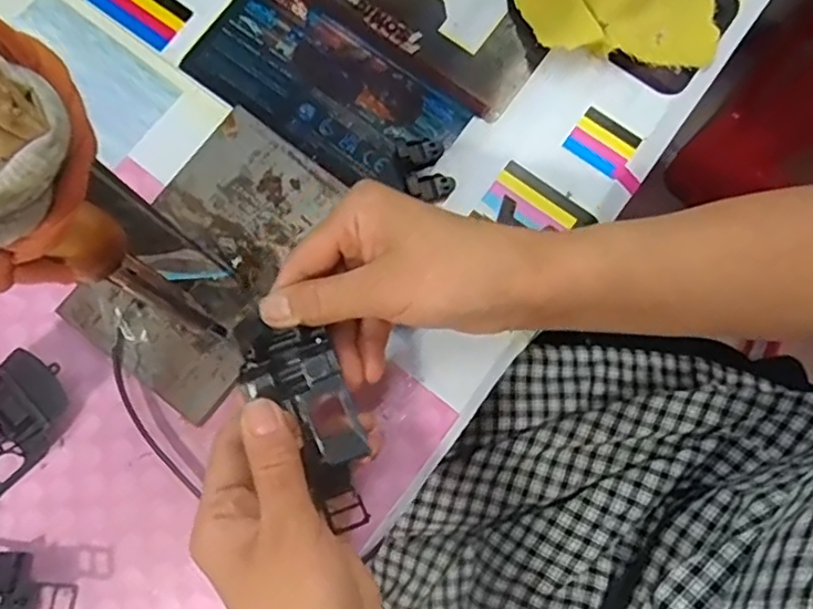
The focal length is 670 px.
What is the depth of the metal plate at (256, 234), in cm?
36.1
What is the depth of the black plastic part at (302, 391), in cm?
30.5
